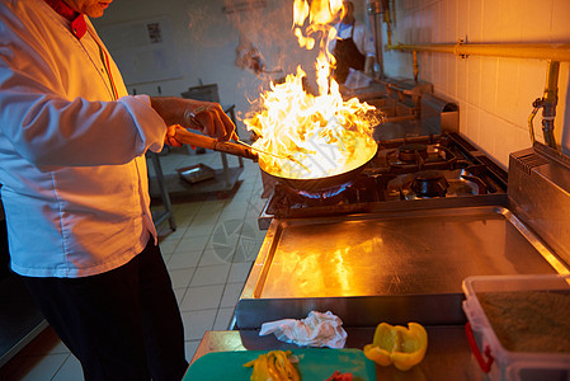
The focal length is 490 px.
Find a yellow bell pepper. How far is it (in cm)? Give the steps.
Position in the image: (397, 346)
Edge pixels: (364, 349), (427, 340)
Span in pixels = √((427 - 364)² + (349 - 340)²) = 64 px
Actual span ≈ 9.9 cm
Distance from the camera = focal length · actual span / span in pixels = 490 · 9.9 / 64 = 75.8 cm
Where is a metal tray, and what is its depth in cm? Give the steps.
Position in the image: (386, 264)
Edge pixels: (246, 282), (543, 244)
Span in pixels = √((543 - 246)² + (282 - 244)²) = 299 px
Actual span ≈ 60.0 cm
Distance from the camera = focal length · actual span / span in pixels = 490 · 60.0 / 299 = 98.3 cm
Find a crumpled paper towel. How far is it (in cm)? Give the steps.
Position in the image: (309, 330)
Edge pixels: (262, 328), (345, 332)
Span in pixels = √((345 - 262)² + (332 - 328)²) = 83 px
Actual span ≈ 14.3 cm
Distance from the camera = focal length · actual span / span in pixels = 490 · 14.3 / 83 = 84.4 cm
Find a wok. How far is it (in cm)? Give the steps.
Position in the image: (285, 180)
Edge pixels: (175, 137), (348, 183)
Span in pixels = √((348 - 175)² + (183 - 137)²) = 179 px
Actual span ≈ 42.6 cm
Distance from the camera = focal length · actual span / span in pixels = 490 · 42.6 / 179 = 116.6 cm
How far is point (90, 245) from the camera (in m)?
1.107
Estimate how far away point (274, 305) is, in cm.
88.4
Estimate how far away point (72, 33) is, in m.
1.101
